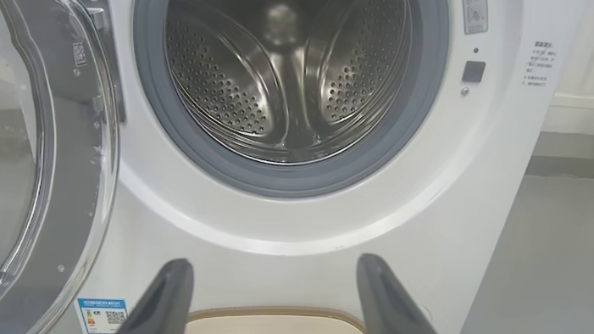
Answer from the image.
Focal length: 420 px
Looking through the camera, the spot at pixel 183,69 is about 45.9 centimetres away.
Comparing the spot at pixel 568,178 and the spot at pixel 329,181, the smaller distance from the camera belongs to the spot at pixel 329,181.
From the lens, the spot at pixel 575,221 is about 113.3 centimetres away.
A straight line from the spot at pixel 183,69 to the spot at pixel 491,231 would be 43.4 centimetres long.
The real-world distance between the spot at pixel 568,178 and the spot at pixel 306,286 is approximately 120.5 centimetres.
